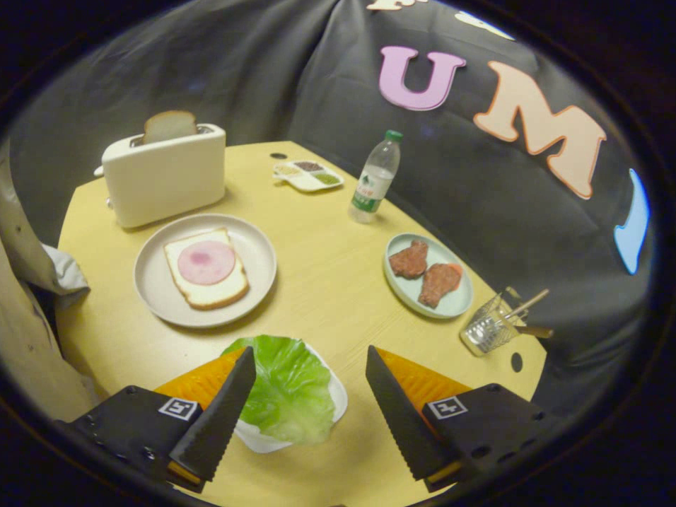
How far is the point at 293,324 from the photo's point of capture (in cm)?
28.4

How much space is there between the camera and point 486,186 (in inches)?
18.27

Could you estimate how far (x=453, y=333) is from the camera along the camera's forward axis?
34.7 centimetres

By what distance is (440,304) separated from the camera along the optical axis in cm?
37.8

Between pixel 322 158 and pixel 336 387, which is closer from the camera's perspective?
pixel 336 387

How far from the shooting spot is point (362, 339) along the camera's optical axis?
11.62 inches

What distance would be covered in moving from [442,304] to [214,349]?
36.9 cm

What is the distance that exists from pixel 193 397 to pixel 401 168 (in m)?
0.709

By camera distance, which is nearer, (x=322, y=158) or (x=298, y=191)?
(x=298, y=191)

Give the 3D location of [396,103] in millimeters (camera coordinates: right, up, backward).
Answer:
(179, 497, -518)

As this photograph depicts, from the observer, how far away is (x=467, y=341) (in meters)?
0.324

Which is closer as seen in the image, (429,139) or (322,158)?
(429,139)

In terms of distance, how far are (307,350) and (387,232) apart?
34.2 centimetres

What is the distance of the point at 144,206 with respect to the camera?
0.275m

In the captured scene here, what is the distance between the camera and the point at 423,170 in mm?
582

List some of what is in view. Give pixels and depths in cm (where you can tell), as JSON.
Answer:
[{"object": "big round plate", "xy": [161, 299], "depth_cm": 22.9}, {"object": "white toaster", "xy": [165, 176], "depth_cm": 26.8}, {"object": "small white tray", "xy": [339, 399], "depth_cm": 20.8}, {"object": "small divided condiment dish", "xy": [308, 176], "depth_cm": 55.1}, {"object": "bread", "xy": [214, 291], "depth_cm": 25.7}, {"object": "wire basket", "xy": [486, 331]}]

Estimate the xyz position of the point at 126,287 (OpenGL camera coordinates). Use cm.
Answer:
(-30.5, -5.3, -22.8)

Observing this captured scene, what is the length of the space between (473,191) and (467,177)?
4.4 cm
